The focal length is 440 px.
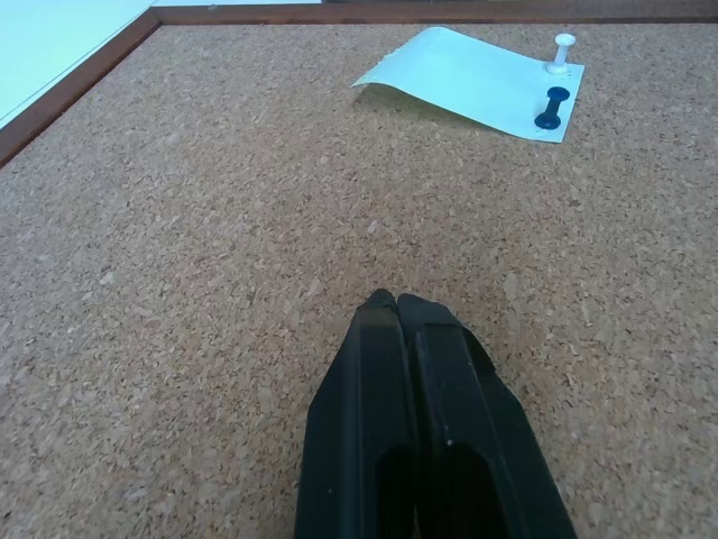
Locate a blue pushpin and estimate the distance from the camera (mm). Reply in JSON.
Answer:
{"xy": [551, 110], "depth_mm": 142}

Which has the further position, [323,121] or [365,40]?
[365,40]

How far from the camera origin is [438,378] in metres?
0.07

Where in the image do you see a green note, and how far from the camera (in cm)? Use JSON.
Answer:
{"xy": [467, 78], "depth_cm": 16.7}

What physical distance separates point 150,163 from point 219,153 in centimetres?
2.6

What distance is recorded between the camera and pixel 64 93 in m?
0.20

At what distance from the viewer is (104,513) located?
8.7cm

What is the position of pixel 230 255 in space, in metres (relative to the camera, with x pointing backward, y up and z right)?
(-0.126, 0.005, -0.037)

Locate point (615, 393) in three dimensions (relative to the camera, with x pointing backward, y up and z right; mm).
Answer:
(-90, -25, 53)

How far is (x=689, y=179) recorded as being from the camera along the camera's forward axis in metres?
0.12

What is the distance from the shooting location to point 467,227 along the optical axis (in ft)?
0.40

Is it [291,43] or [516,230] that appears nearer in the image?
[516,230]

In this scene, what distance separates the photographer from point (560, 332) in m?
0.10

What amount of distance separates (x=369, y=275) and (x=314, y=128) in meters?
0.07

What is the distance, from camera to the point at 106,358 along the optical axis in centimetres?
10.9

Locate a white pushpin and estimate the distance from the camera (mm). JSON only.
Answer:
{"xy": [562, 46], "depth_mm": 157}

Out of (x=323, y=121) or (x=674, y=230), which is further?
(x=323, y=121)

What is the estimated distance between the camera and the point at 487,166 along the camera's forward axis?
13.7 cm

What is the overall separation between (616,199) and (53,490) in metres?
0.15

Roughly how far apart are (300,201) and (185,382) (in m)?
0.06
